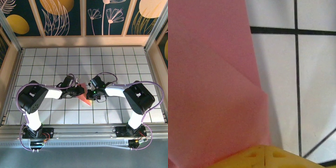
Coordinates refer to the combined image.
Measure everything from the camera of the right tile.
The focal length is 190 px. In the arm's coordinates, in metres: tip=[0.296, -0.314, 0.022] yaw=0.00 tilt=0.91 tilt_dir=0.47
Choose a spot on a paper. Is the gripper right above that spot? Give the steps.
Paper: at (181, 91)
Spot straight below the gripper: (245, 148)
Offset right in the image: about -0.036 m
Offset up in the image: about 0.035 m
Image right, in the arm's axes = (cos(yaw), sin(yaw)) = (cos(0.00), sin(0.00)) = (1.000, 0.000)
Image up, in the arm's axes = (-sin(yaw), cos(yaw)) = (0.000, 1.000)
Move = offset right * image right + offset up * image up = -0.036 * (1.000, 0.000) + 0.035 * (0.000, 1.000) = (-0.036, 0.035) m
New position = tip + move = (0.296, -0.314) + (-0.036, 0.035) = (0.260, -0.279) m
Length of the move = sqrt((-0.036)^2 + 0.035^2) = 0.050 m
Lined up (within 0.02 m)? 0.050 >= 0.02, so no
